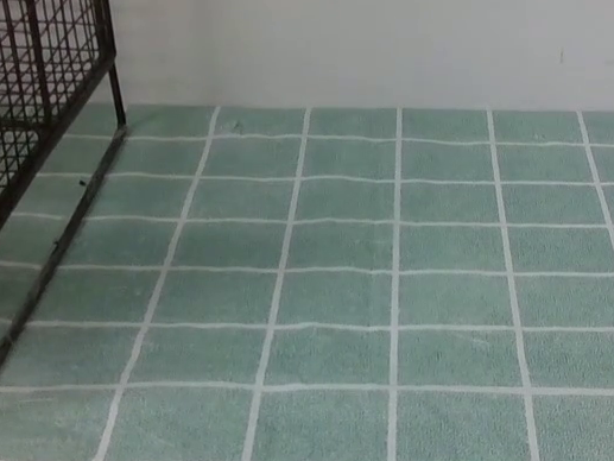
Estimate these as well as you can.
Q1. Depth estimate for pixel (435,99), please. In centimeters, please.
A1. 58.3

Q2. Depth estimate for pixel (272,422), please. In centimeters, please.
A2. 37.3

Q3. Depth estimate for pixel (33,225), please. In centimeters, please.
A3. 49.0

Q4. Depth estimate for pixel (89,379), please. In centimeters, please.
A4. 39.7

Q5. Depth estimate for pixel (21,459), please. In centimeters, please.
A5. 36.3

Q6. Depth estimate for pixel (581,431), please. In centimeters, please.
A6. 36.0

